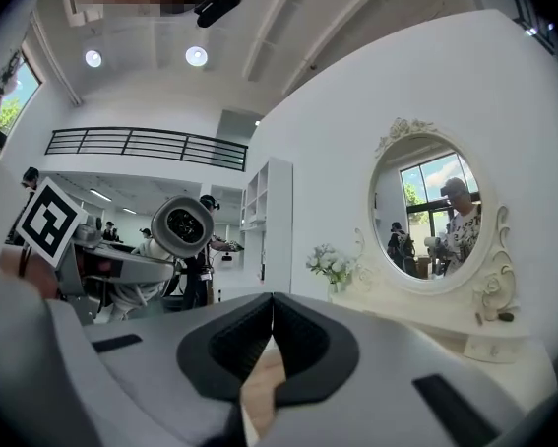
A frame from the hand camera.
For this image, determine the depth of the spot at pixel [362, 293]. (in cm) 62 cm
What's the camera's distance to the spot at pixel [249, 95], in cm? 384 cm
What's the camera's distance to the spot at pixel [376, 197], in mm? 650 mm
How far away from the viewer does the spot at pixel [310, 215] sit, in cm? 110 cm
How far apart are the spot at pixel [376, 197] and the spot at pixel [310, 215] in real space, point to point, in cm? 52 cm
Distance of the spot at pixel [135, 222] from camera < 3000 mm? no
